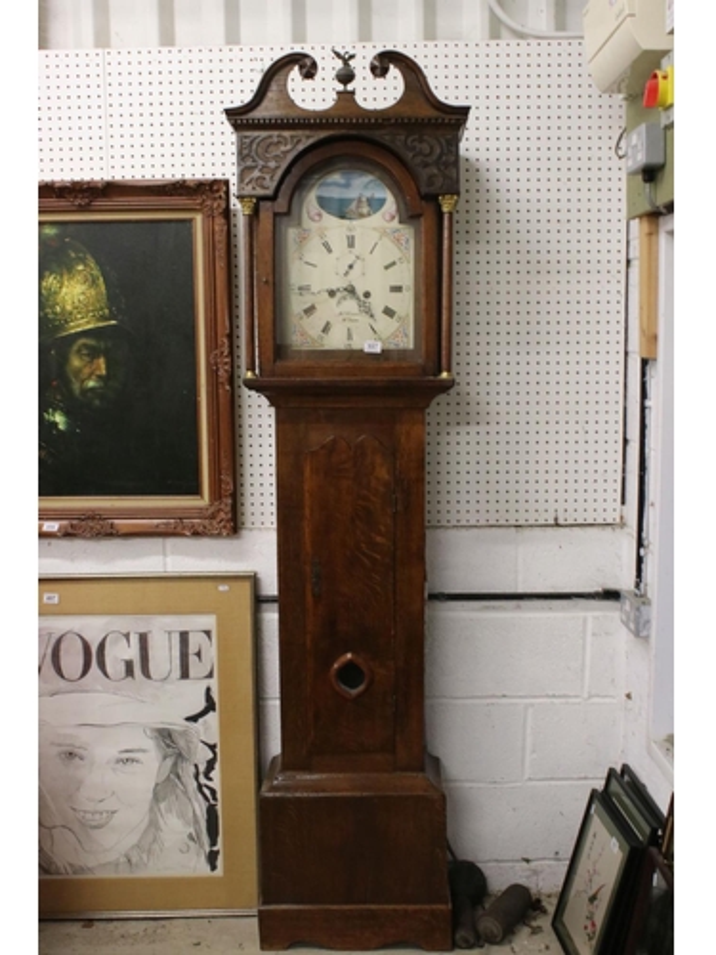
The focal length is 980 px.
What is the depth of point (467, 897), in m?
2.27
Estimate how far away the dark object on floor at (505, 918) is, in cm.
223.6
